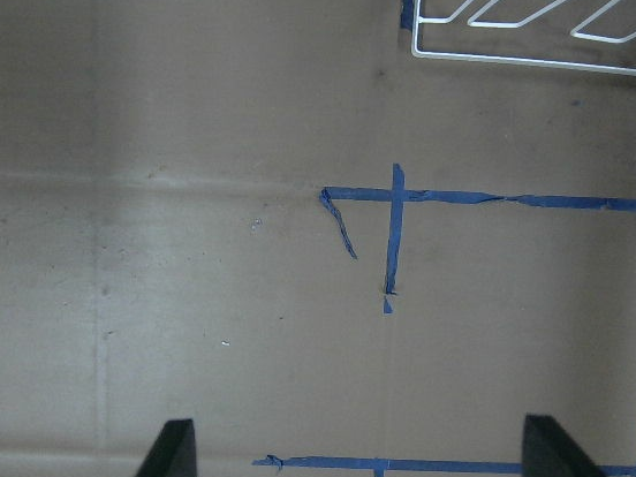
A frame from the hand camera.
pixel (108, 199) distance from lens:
0.45 m
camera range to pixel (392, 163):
0.45 m
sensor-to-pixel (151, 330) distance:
0.46 m
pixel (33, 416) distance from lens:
0.47 m
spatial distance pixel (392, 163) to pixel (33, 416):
0.38 m
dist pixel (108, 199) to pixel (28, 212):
0.07 m
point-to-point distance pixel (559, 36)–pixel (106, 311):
0.44 m
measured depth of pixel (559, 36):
0.44 m
